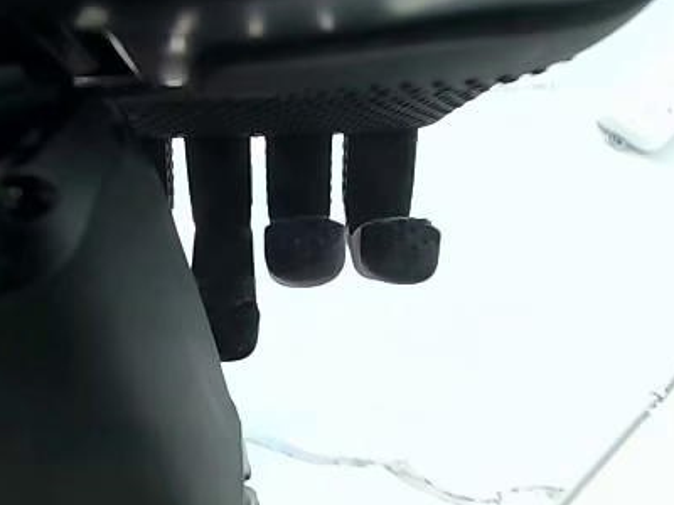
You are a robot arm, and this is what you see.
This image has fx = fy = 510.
quick q: the spot at pixel column 216, row 189 under 70 millimetres from the cam?
nope
Is it the case that the spot at pixel column 577, row 345 lies farther from the camera than the spot at pixel column 211, row 95?
yep
Which lies at a shorter distance from the camera: the spot at pixel column 164, row 293 or the spot at pixel column 570, row 335?
spot at pixel column 164, row 293
